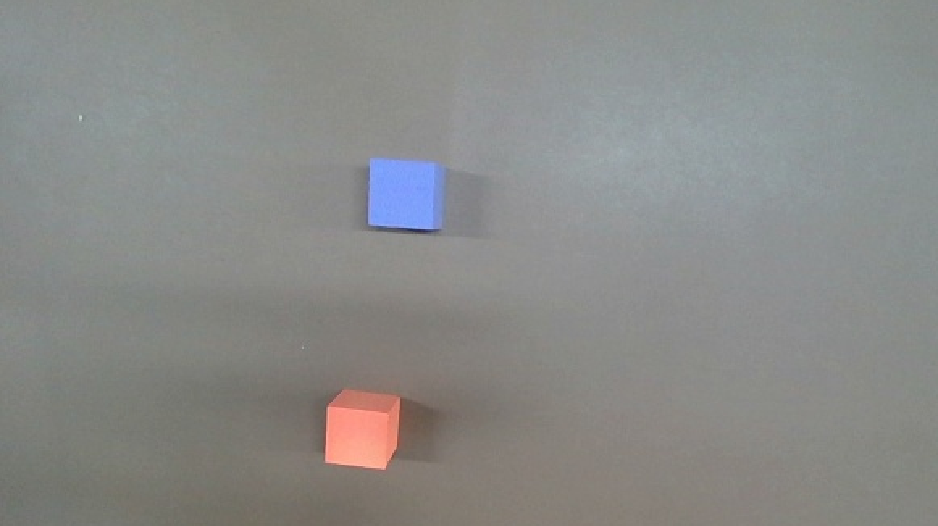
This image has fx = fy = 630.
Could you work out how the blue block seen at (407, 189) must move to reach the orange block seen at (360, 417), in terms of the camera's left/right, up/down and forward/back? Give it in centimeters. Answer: left: 5.6 centimetres, down: 21.3 centimetres, forward: 5.2 centimetres
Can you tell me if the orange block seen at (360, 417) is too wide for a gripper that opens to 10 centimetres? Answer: no
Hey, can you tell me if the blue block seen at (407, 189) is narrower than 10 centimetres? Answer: yes
